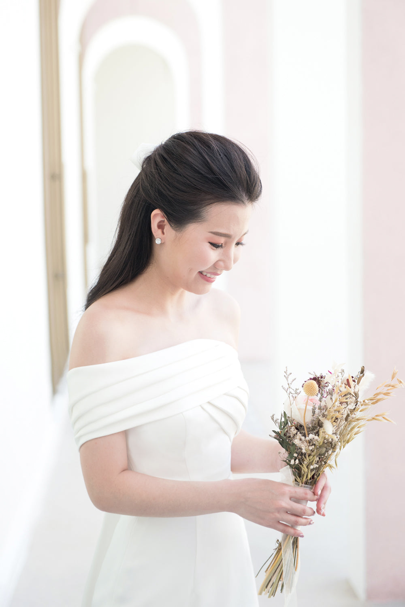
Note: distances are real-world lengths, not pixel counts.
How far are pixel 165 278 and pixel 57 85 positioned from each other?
4.30 meters

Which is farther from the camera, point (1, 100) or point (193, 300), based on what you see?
point (1, 100)

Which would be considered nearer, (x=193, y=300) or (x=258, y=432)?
(x=193, y=300)

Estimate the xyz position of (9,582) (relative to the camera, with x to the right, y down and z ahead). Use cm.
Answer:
(-86, 125, 249)

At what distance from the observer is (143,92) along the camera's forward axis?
34.0 feet

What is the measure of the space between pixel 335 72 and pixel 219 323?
274 centimetres

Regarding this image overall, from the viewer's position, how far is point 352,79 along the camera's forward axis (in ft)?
7.06

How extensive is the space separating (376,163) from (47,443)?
2931mm

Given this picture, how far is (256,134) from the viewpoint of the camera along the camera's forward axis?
20.2ft

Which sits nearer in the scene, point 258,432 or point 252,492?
point 252,492

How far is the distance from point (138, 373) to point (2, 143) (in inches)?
73.3

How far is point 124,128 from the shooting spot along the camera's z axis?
10.3m

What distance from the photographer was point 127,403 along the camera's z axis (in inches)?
48.7

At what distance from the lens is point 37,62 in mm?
3957

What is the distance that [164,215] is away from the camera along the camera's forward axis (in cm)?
131

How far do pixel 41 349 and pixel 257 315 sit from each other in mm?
3318

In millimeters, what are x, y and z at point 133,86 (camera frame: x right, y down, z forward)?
(-1293, -4037, 10336)

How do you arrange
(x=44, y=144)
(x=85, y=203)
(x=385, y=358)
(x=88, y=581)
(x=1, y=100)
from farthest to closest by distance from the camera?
(x=85, y=203), (x=44, y=144), (x=1, y=100), (x=385, y=358), (x=88, y=581)

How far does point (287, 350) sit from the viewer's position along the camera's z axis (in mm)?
3822

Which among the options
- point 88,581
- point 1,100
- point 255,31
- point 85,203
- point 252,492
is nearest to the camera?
point 252,492

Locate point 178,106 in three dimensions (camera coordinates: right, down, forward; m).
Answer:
(-0.35, -2.88, 8.09)

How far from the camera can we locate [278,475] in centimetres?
331

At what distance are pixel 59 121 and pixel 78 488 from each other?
10.8 ft
